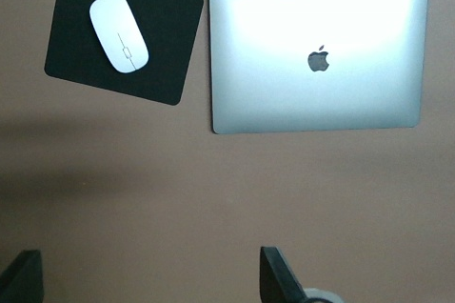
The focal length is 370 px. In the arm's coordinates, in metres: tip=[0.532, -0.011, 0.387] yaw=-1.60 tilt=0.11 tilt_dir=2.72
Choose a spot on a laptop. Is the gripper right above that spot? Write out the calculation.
Laptop: at (311, 55)
Spot straight below the gripper: (180, 109)
Offset right in the picture ≈ 0.190 m
Offset up in the picture ≈ 0.075 m
Picture right, in the arm's axes = (cos(yaw), sin(yaw)) = (cos(-1.60), sin(-1.60)) = (-0.029, -1.000)
Picture up, in the arm's axes = (-sin(yaw), cos(yaw)) = (1.000, -0.029)
Move = offset right * picture right + offset up * picture up = 0.190 * (-0.029, -1.000) + 0.075 * (1.000, -0.029) = (0.069, -0.192) m
New position = tip + move = (0.532, -0.011) + (0.069, -0.192) = (0.601, -0.203) m
Length of the move = sqrt(0.069^2 + (-0.192)^2) = 0.204 m
Lined up (within 0.02 m)? 0.204 >= 0.02, so no
